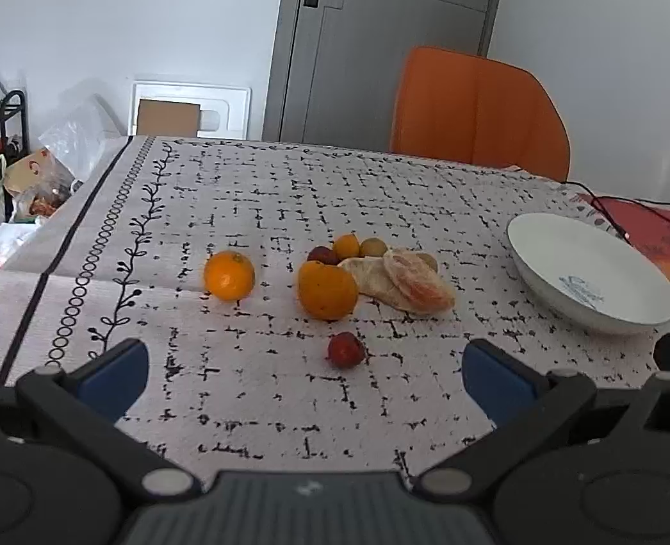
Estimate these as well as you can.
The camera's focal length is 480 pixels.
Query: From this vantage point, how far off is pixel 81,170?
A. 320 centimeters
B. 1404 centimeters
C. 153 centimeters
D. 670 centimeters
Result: C
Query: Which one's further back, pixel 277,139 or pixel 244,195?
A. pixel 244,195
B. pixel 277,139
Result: B
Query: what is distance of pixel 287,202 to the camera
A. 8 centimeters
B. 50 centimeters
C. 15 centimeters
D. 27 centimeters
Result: B
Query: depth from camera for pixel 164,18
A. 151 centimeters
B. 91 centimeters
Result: A
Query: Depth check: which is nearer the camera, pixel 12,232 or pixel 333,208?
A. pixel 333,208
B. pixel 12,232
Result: A
